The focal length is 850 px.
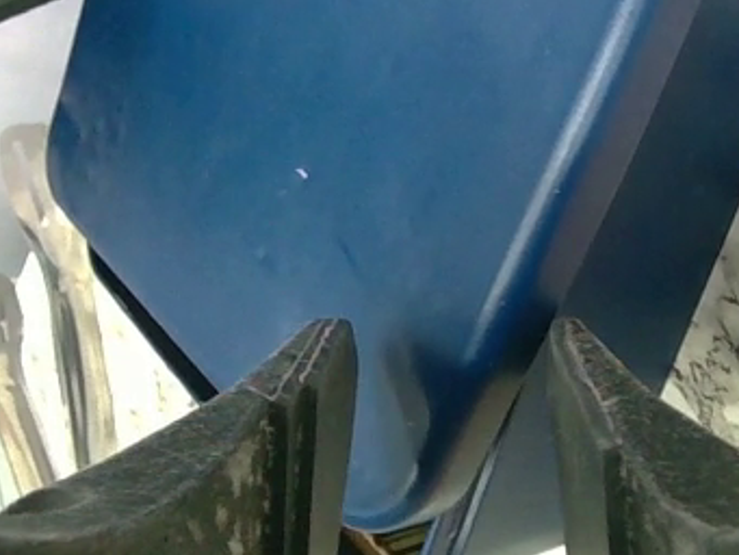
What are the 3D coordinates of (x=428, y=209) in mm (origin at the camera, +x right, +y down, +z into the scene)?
(10, -12, 145)

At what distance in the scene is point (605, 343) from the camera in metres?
0.164

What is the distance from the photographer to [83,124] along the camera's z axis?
0.258 meters

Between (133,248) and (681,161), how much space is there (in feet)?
0.463

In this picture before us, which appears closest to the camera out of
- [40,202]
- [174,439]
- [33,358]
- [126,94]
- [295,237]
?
[174,439]

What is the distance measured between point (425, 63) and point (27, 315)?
0.418 meters

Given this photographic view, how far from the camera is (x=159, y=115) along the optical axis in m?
0.222

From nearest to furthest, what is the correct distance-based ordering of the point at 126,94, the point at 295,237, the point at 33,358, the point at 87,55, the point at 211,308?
the point at 295,237 → the point at 211,308 → the point at 126,94 → the point at 87,55 → the point at 33,358

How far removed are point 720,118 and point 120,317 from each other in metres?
0.319

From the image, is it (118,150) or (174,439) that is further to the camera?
(118,150)

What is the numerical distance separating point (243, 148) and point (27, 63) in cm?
33.8

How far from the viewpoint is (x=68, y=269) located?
1.365 feet

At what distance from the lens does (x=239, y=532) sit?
8.2cm

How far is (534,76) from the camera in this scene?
12.9 centimetres

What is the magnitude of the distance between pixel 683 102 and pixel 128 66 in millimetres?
153

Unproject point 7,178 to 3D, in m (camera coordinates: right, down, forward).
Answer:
(-0.167, -0.047, 0.417)

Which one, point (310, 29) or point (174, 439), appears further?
point (310, 29)

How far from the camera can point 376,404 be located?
0.498ft

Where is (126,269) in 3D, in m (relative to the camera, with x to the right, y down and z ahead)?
(-0.062, -0.002, 0.231)

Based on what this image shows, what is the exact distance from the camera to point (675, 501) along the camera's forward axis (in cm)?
6.9

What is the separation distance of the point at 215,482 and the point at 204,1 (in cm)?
15.4

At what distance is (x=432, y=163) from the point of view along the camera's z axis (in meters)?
0.145

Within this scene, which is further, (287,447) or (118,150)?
(118,150)
